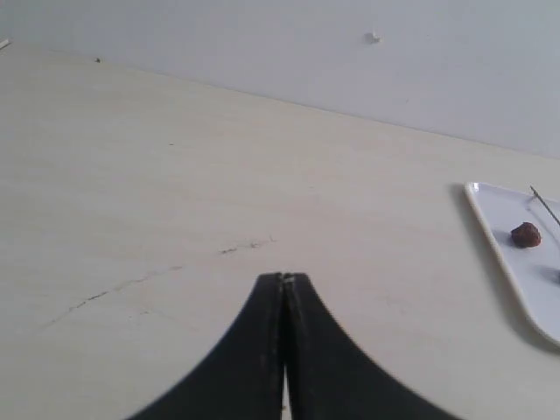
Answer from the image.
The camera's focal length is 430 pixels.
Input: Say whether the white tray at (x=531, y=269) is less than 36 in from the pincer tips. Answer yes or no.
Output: yes
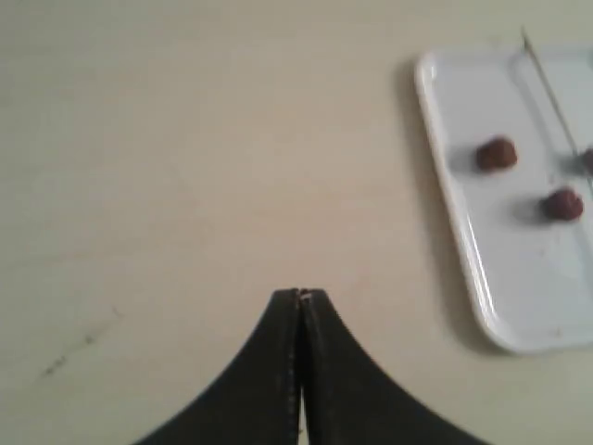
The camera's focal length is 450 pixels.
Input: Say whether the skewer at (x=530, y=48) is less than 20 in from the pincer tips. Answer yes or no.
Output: yes
